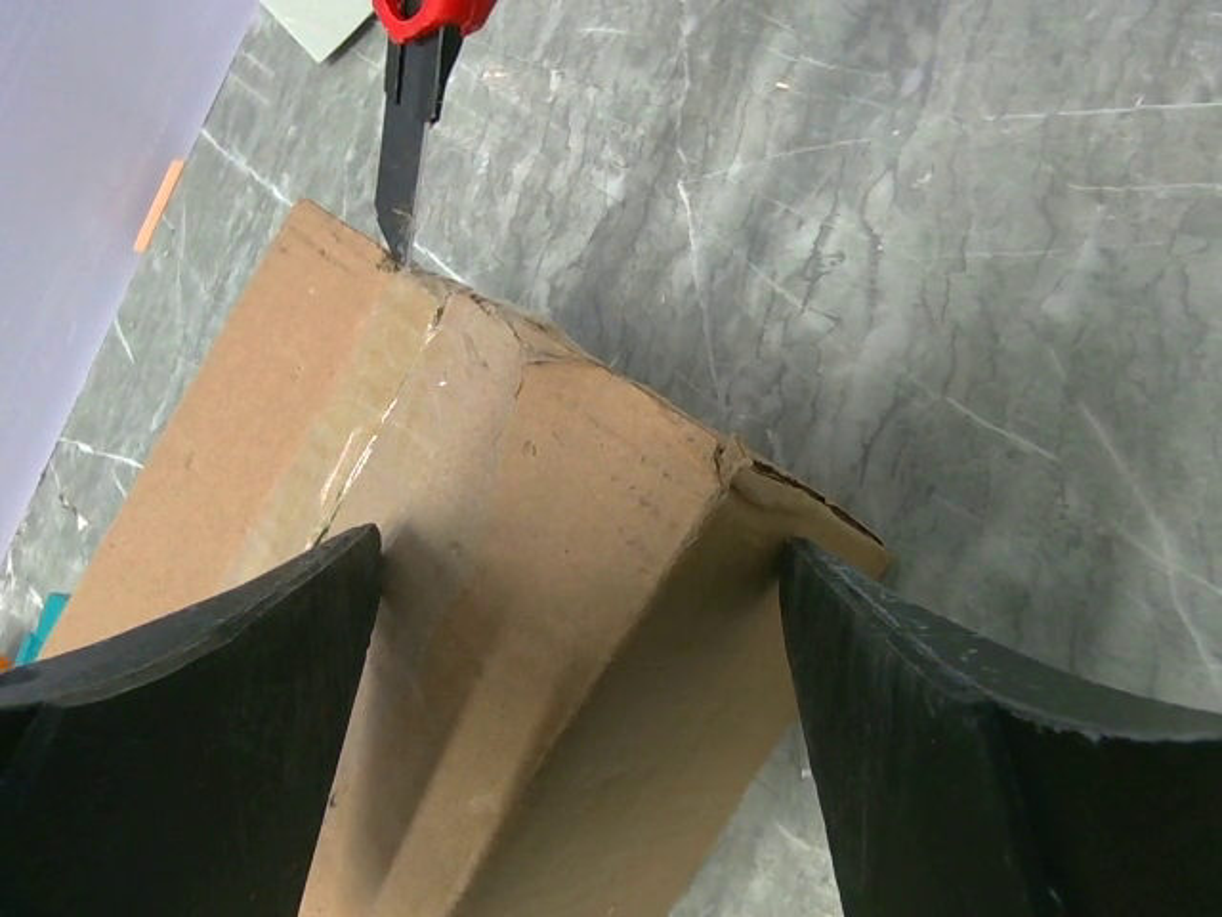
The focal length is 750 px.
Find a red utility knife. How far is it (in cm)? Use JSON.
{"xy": [426, 29], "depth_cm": 17.4}
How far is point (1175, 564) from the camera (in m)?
0.16
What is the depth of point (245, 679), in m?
0.10
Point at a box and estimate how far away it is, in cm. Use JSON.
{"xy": [575, 702], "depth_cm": 12.1}
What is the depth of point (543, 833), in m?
0.13
